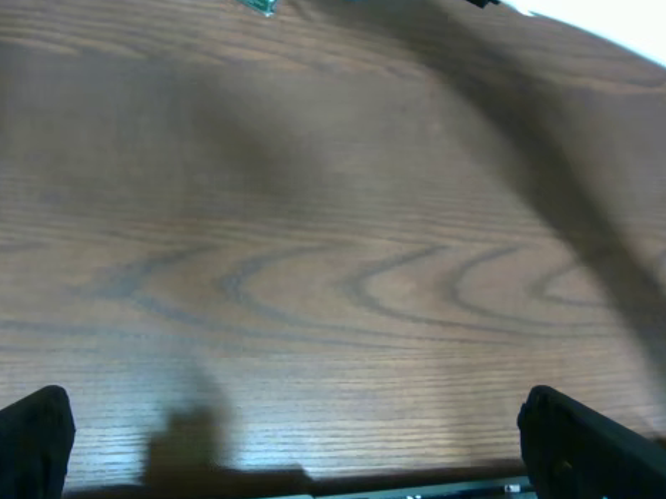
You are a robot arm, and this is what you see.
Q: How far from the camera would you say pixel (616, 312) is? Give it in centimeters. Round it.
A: Estimated at 50 cm.
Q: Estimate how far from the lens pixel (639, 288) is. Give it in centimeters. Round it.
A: 52 cm.
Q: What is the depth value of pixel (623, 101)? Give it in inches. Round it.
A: About 22 in.
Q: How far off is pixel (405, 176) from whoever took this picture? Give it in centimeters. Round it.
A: The camera is 47 cm from pixel (405, 176).
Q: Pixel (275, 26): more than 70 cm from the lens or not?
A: nope
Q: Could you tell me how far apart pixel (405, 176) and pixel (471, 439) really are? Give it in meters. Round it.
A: That's roughly 0.25 m.
